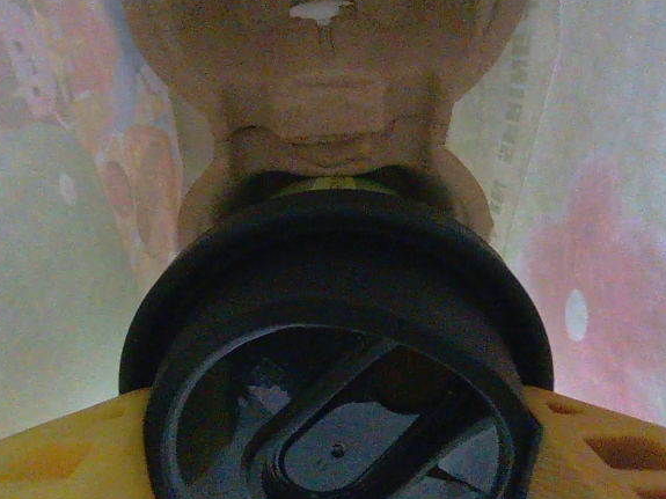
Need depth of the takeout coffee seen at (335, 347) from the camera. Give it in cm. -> 7.7 cm
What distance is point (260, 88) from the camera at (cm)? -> 11.5 cm
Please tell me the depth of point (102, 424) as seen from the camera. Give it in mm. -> 75 mm
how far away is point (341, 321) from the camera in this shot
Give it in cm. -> 6.7 cm
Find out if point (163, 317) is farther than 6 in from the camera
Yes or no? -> no
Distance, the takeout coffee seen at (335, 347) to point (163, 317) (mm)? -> 33 mm
